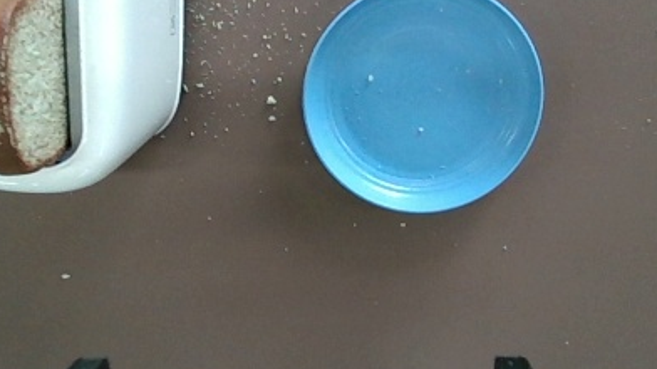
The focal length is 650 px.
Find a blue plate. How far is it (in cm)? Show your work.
Location: (424, 89)
Edge pixels: (339, 180), (507, 11)
Apparent size = √((507 − 339)² + (180 − 11)²) = 238 px
True size ≈ 19.6 cm
Distance from the camera = focal length × true size ÷ apparent size = 650 × 19.6 ÷ 238 = 53.5 cm
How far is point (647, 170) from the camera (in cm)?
57.7
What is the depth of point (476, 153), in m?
0.563
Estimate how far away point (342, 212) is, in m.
0.589
